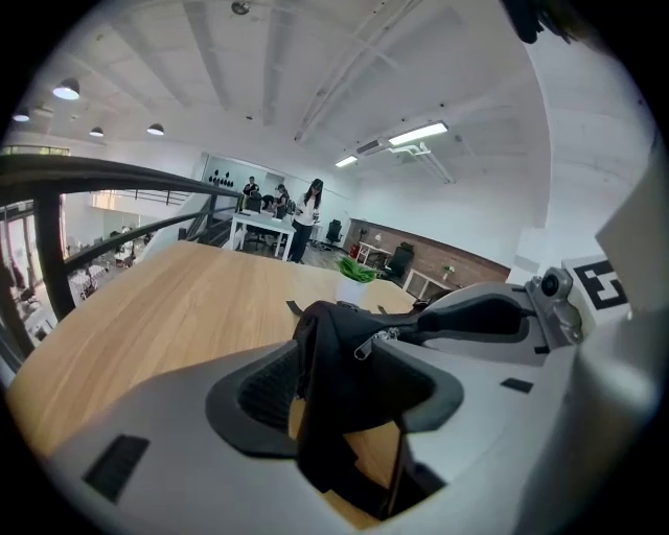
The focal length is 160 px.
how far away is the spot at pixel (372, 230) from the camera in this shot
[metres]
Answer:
4.840 m.
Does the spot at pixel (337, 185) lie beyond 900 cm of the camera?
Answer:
No.
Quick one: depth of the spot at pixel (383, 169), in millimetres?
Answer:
4464 mm.
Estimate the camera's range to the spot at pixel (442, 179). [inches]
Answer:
108.0 in.
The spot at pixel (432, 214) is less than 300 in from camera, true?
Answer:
Yes.
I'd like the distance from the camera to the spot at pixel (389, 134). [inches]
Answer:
108.0 in.
